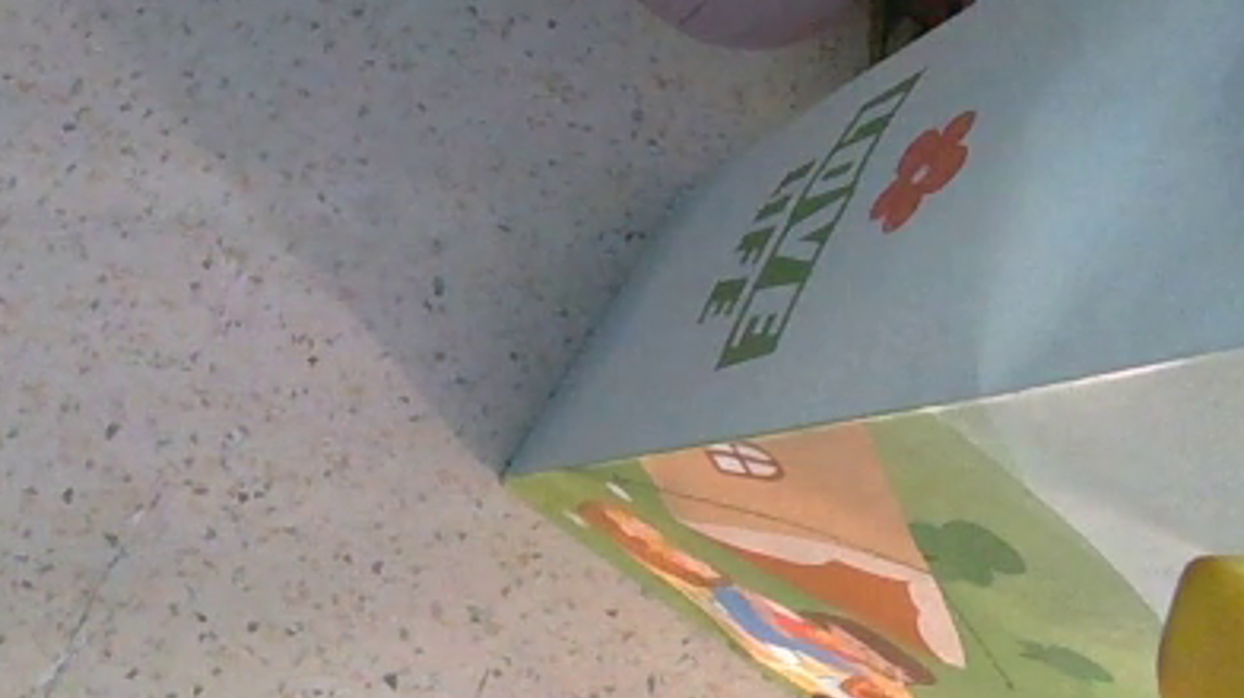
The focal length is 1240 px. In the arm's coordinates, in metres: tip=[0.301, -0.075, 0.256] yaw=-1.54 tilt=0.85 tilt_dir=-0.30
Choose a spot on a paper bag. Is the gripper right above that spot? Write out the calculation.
Paper bag: at (1159, 271)
Spot straight below the gripper: (225, 586)
Gap right in the image: about 0.080 m
Gap up in the image: about 0.037 m
Image right, in the arm's axes = (cos(yaw), sin(yaw)) = (cos(-1.54), sin(-1.54)) = (0.031, -1.000)
Image up, in the arm's axes = (-sin(yaw), cos(yaw)) = (1.000, 0.031)
Move = gap right * image right + gap up * image up = 0.080 * (0.031, -1.000) + 0.037 * (1.000, 0.031) = (0.039, -0.079) m
Goal = tip + move = (0.301, -0.075) + (0.039, -0.079) = (0.340, -0.154) m
Distance to move = sqrt(0.039^2 + (-0.079)^2) = 0.088 m
Lined up (within 0.02 m)? 0.088 >= 0.02, so no
